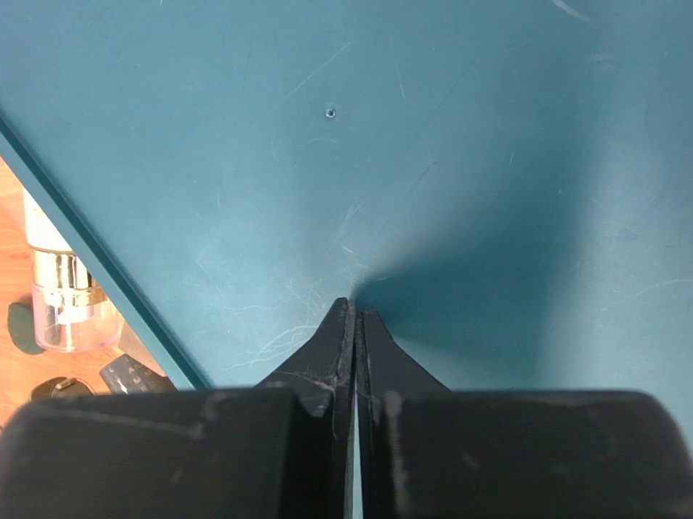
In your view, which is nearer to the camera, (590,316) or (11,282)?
(590,316)

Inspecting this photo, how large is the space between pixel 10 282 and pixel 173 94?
0.379 metres

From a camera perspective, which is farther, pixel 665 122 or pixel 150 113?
pixel 150 113

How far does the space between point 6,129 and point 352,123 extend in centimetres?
15.1

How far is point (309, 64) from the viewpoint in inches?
5.91

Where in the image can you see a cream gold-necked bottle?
[60,282]

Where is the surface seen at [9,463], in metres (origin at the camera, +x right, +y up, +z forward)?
(-0.023, -0.014, 0.032)

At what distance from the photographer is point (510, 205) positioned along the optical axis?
138mm

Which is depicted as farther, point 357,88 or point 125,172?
point 125,172

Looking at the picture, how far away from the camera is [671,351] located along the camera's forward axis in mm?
130

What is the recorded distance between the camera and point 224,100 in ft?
0.535

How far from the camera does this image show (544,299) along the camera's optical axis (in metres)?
0.140

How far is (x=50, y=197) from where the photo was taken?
0.192 metres

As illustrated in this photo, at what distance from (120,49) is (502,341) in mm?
171

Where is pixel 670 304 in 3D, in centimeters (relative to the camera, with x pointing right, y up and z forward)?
(9.2, -1.3, 12.8)

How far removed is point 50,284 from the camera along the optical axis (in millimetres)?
369

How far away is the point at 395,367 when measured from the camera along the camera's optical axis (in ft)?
0.299

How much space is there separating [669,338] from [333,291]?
10.5 centimetres
